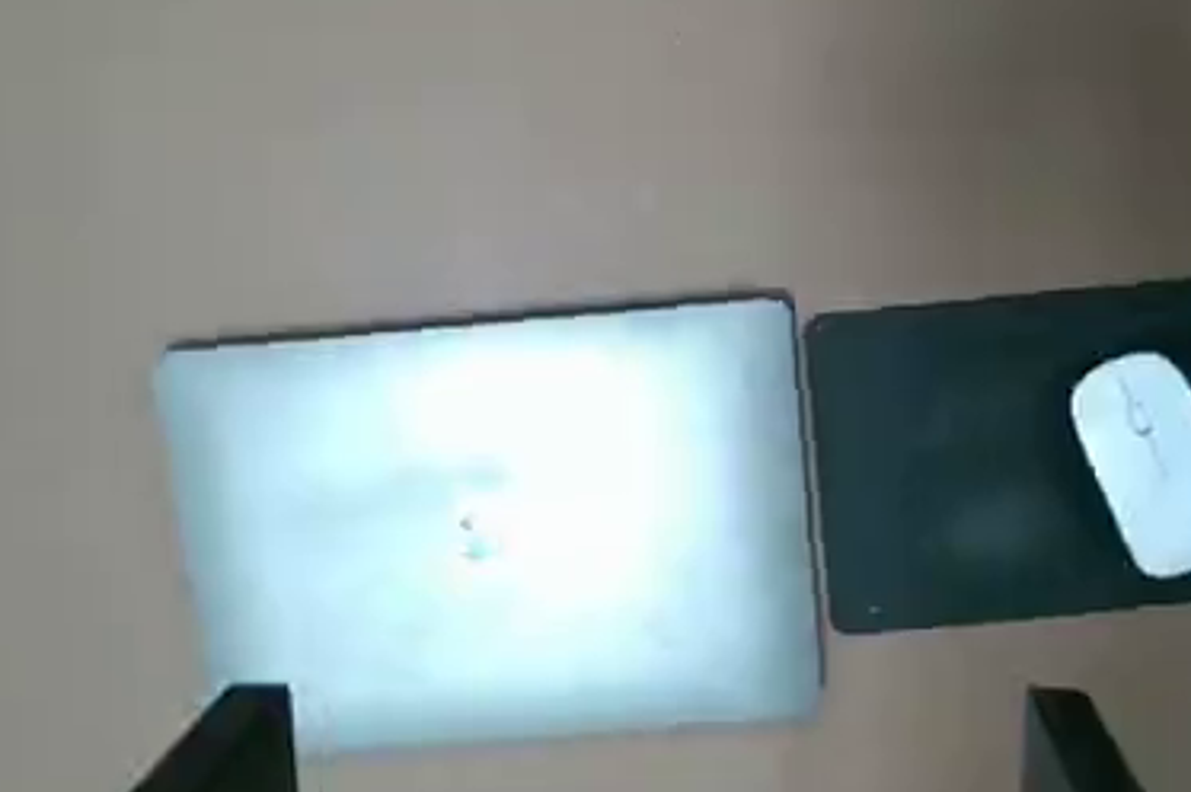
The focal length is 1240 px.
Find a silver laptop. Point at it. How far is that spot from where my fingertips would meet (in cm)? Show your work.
Where the fingertips would meet: pixel (668, 707), depth ≈ 15.6 cm
Silver laptop: pixel (518, 528), depth ≈ 59.9 cm
Ahead = object depth - fingertip depth = 59.9 - 15.6 = 44.3 cm
Right of the fingertips ≈ -9.6 cm
Down from the fingertips ≈ 5.7 cm
Straight-line distance = √(ahead² + right² + down²) = √(44.3² + (-9.6)² + 5.7²) = 45.7 cm
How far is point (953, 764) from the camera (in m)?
0.63
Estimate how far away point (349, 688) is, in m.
0.61
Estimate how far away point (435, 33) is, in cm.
56.9
